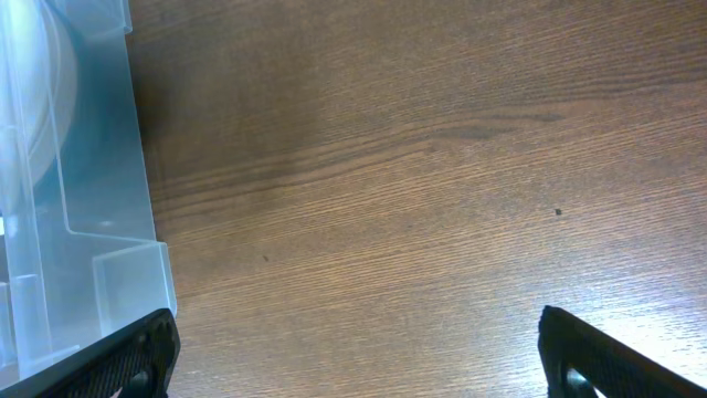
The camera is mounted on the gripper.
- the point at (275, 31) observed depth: 31.9 centimetres
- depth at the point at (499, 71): 28.5 centimetres
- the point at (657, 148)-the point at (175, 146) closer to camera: the point at (657, 148)
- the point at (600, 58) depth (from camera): 27.4 centimetres
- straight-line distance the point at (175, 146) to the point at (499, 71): 28.6 centimetres
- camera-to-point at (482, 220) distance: 27.7 centimetres
